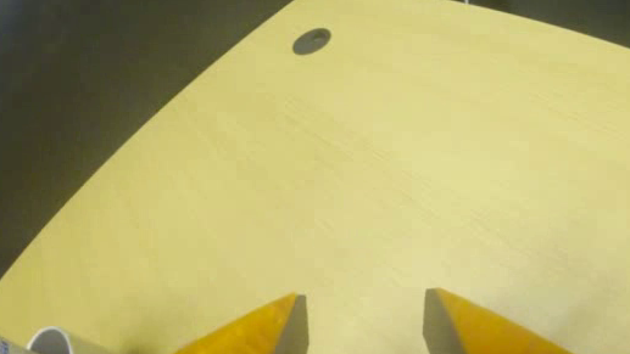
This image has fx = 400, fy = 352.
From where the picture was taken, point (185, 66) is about 23.5 inches away.
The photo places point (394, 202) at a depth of 13.1 inches.
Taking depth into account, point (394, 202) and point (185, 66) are 17.4 inches apart.
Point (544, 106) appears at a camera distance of 12.4 inches.
